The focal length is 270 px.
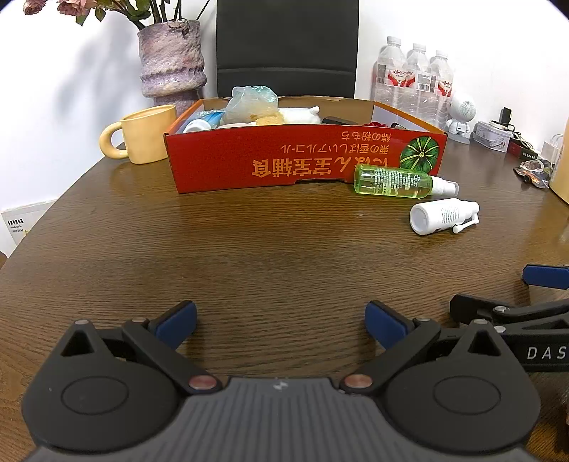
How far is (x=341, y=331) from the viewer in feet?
0.480

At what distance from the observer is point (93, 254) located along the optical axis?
0.197m

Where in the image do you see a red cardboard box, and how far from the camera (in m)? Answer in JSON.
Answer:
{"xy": [306, 160], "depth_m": 0.268}

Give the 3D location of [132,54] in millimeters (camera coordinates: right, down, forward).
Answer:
(-340, -423, 423)

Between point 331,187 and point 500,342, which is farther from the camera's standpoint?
point 331,187

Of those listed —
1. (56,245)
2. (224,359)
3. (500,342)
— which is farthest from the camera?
(56,245)

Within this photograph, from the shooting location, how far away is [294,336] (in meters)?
0.144

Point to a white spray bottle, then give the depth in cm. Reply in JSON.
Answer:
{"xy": [439, 217], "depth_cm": 20.4}

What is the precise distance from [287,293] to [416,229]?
0.134 meters

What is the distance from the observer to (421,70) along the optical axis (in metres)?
0.456

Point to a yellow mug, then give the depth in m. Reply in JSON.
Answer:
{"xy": [142, 137], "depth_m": 0.335}

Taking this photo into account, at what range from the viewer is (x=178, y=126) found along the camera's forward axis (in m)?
0.269

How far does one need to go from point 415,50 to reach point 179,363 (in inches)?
27.07

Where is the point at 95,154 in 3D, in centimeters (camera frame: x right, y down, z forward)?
(-50.2, -23.1, 55.9)

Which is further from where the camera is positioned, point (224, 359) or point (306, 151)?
point (306, 151)

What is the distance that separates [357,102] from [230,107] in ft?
0.807

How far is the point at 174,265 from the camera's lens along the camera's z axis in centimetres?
19.0

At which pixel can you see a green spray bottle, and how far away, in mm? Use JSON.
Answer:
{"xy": [398, 182], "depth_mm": 255}

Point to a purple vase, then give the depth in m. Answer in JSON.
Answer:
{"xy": [173, 60], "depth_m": 0.362}

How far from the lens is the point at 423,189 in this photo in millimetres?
257

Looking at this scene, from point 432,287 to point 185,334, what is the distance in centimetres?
16.6

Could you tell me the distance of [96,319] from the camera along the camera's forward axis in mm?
144
